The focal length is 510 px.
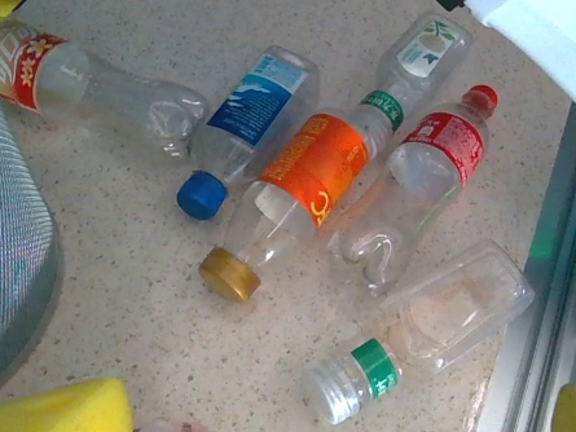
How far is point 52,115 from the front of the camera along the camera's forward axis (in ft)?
1.313

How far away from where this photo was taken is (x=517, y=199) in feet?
1.418

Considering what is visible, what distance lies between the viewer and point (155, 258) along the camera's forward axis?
0.376m

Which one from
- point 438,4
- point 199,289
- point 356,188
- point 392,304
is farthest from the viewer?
point 438,4

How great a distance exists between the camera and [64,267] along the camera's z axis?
0.366 metres

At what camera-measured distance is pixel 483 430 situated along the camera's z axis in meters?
0.334

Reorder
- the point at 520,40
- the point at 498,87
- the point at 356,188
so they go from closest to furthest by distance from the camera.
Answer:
the point at 520,40 < the point at 356,188 < the point at 498,87

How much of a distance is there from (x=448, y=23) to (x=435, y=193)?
0.181 meters

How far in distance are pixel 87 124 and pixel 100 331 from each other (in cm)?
16.2

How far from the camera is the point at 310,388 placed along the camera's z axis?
1.018 feet

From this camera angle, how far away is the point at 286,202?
0.347 m

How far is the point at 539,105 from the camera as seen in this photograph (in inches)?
19.41

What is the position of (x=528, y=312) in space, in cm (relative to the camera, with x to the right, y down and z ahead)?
(19.1, 7.7, 38.2)

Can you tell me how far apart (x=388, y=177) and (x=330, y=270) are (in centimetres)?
8.3

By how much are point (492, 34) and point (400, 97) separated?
21.0 centimetres

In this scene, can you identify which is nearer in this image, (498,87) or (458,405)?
(458,405)

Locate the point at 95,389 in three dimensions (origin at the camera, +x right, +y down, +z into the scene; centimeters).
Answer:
(-3.2, 2.9, 8.6)

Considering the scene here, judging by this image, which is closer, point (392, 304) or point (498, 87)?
point (392, 304)

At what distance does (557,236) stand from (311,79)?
25.4 centimetres

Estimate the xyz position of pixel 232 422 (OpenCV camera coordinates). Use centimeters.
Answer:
(-3.5, 13.2, 32.4)

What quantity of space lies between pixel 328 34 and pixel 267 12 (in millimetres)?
66

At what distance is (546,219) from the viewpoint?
0.431 meters

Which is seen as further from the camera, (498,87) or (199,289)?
(498,87)
